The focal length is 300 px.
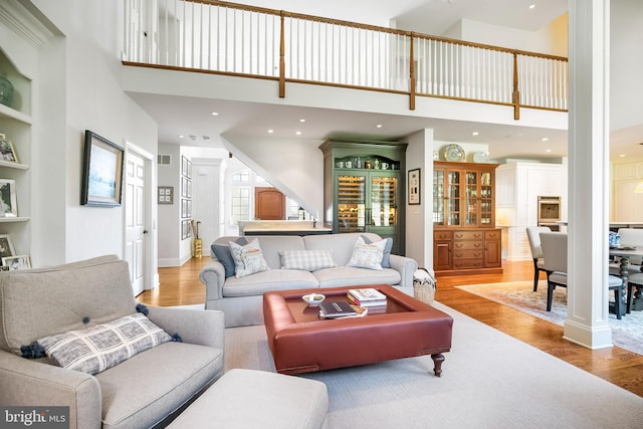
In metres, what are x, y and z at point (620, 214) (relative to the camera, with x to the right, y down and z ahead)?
(7.17, 0.00, 7.11)

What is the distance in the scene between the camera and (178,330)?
5.58 feet

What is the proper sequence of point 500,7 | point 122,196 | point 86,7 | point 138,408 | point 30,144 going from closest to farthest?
point 138,408 → point 30,144 → point 86,7 → point 122,196 → point 500,7

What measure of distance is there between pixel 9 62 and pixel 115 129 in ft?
3.73

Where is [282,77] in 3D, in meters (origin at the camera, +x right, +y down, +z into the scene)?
(-0.49, -1.72, 3.73)

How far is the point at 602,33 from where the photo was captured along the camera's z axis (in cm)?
257

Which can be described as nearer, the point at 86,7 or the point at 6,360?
the point at 6,360

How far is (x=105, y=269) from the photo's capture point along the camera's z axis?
5.45ft

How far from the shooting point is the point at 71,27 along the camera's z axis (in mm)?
2457

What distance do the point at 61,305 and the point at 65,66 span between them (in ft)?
6.77

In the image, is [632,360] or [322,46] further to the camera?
[322,46]

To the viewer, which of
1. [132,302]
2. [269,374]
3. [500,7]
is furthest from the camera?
[500,7]

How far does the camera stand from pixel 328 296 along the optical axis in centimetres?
260

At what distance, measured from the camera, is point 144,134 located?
13.5 feet

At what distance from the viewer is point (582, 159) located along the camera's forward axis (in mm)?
2570

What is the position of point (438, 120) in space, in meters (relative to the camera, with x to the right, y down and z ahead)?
(1.77, -1.43, 4.49)

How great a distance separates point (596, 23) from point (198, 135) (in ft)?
17.8

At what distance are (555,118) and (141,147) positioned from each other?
6.37m

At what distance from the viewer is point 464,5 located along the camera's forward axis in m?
5.36

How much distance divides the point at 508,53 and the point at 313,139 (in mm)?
3675

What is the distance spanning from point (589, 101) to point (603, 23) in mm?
712

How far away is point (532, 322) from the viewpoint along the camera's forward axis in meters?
3.12
